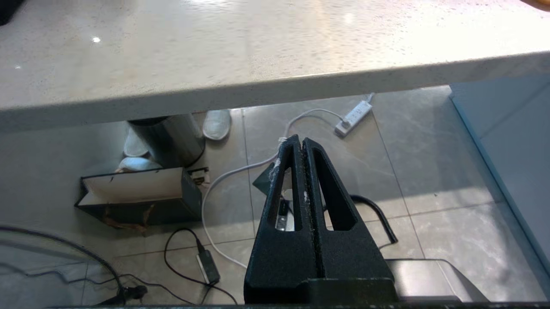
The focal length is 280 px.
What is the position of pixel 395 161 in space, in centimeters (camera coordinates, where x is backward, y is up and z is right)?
(-121.9, -2.0, 52.2)

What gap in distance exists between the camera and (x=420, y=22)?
0.338 metres

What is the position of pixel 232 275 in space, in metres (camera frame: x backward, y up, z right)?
(-0.998, -0.425, -0.156)

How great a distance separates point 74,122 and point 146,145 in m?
0.789

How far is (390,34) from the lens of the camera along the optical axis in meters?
0.327

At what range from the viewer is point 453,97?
1.335 m

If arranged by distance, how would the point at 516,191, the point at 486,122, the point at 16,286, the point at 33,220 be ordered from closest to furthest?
the point at 33,220 < the point at 16,286 < the point at 516,191 < the point at 486,122

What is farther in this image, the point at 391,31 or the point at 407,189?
the point at 407,189

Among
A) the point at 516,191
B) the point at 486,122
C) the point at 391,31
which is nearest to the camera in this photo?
the point at 391,31

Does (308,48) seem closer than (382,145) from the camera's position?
Yes

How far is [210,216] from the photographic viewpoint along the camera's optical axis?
3.607 feet

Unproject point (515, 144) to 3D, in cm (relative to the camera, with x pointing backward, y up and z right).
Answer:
(-99.6, 4.2, 85.8)

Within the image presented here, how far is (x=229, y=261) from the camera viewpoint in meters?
1.019

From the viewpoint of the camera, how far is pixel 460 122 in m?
1.302

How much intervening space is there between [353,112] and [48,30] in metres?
1.164

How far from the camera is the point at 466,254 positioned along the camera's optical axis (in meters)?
1.035

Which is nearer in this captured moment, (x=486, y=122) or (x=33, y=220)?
(x=33, y=220)

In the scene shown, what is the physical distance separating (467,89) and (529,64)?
40.69 inches

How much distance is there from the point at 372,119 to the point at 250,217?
0.726 meters

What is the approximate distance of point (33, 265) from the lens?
0.804m

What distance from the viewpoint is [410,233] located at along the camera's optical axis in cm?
107.1

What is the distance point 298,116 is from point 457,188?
741 mm

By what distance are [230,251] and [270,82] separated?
87.3 cm
